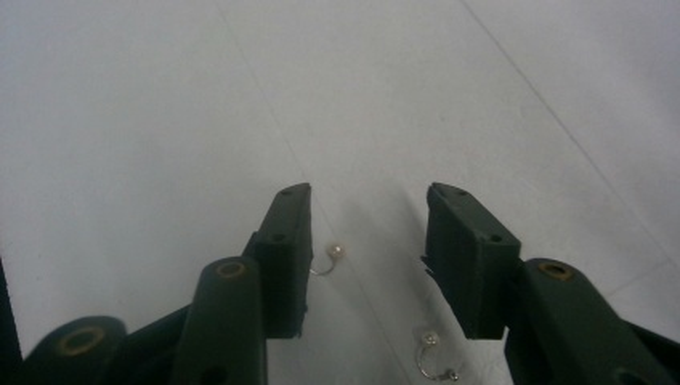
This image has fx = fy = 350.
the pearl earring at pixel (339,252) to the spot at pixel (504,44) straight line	0.106 m.
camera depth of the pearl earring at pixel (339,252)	0.119 m.
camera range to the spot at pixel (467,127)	0.130 m.
